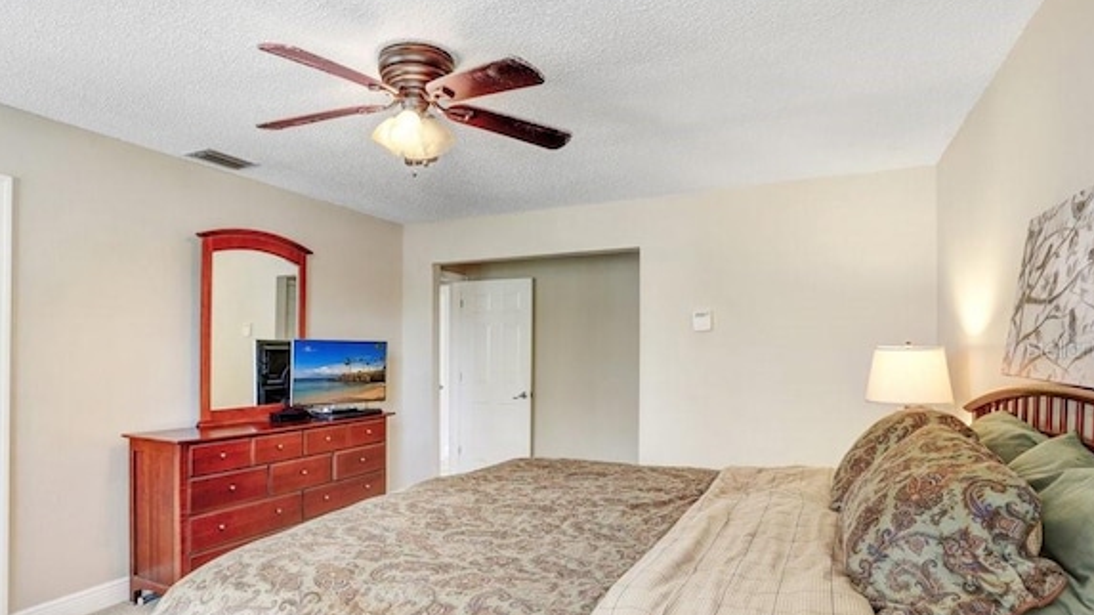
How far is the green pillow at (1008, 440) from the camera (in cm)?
176.1
